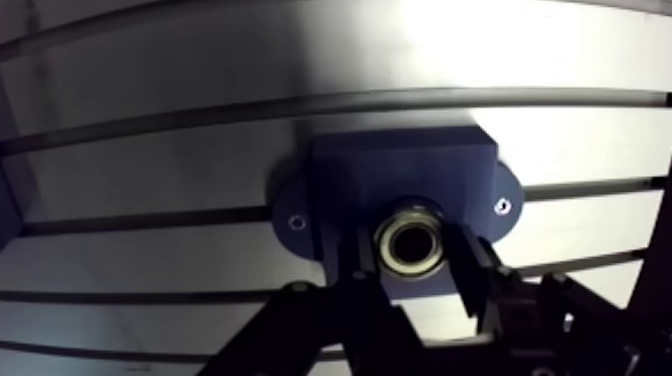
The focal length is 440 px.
For this image, is the dark-blue housing seen at (397,173) less than 10 inches away from the camera? Answer yes or no.
yes
Between the spot at pixel (63,154) and the dark-blue housing seen at (397,173), what's the distance? Roughly is fine.
Roughly 6 inches.
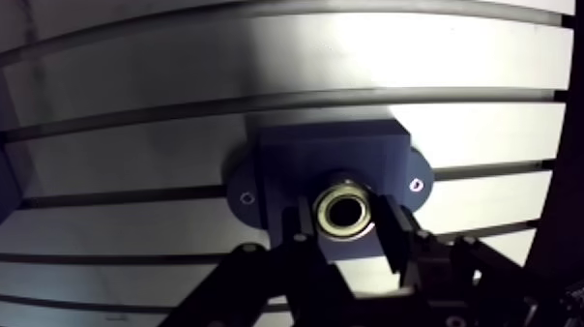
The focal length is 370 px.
For this image, is the spot at pixel (367,222) less than 4 inches away from the camera? Answer yes or no.
no
Between the screwed flange ear seen at (416,180) and the spot at pixel (55,192), what's the distance? Roughly is fine.
Roughly 9 inches.
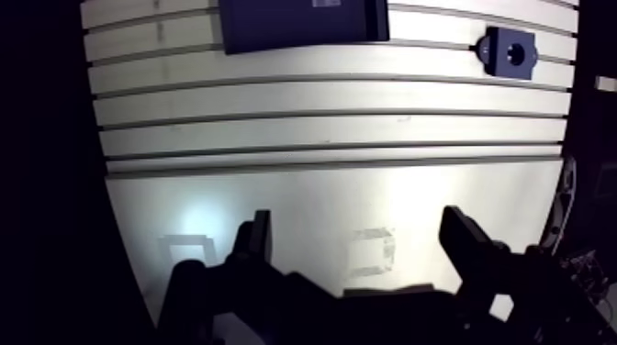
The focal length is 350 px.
For this image, is the tray seen at (303,24) less than 35 inches away from the camera? Answer yes or no.
yes
Between the tray seen at (303,24) and the spot at pixel (548,231), what's the distance? Roughly is fine.
Roughly 24 inches.
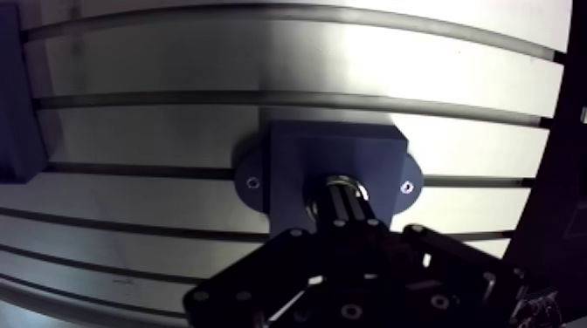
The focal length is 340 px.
For this image, is the spot at pixel (334,119) less than 3.1 inches away from the camera? Answer yes or no.
no
Between the housing seen at (336,153) and the spot at pixel (334,119), what's the distance? Roughly is fine.
Roughly 1 inch.
